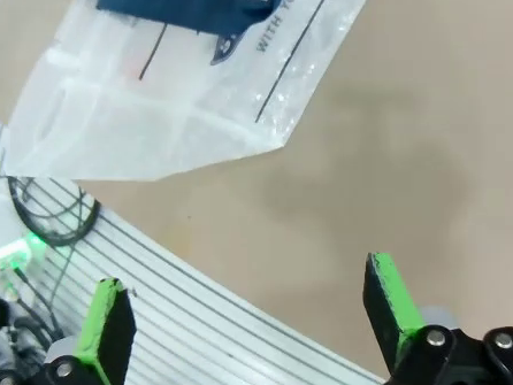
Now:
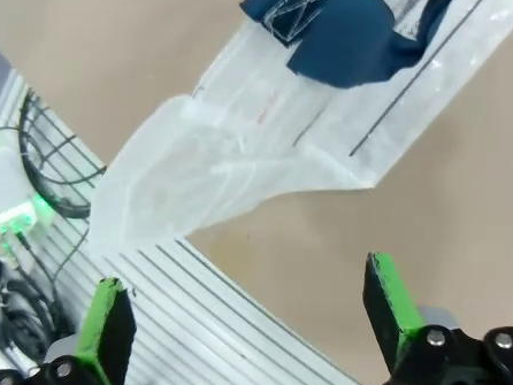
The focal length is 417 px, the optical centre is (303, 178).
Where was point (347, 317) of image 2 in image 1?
[289, 276]
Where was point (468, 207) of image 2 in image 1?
[373, 146]
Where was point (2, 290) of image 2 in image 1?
[10, 329]
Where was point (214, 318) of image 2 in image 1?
[194, 319]
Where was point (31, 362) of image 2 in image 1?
out of view
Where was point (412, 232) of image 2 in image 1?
[327, 181]
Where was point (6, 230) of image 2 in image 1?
[4, 266]
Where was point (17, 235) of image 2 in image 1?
[16, 270]
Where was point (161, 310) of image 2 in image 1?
[148, 320]
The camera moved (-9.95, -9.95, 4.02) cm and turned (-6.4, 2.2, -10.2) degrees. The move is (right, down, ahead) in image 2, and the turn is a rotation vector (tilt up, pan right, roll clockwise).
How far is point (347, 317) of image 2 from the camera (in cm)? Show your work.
In image 1: (289, 276)
Lens distortion: too large to triangulate
Depth ≈ 44.2 cm
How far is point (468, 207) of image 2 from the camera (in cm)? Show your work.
In image 1: (373, 146)
Lens distortion: too large to triangulate
Depth ≈ 39.7 cm
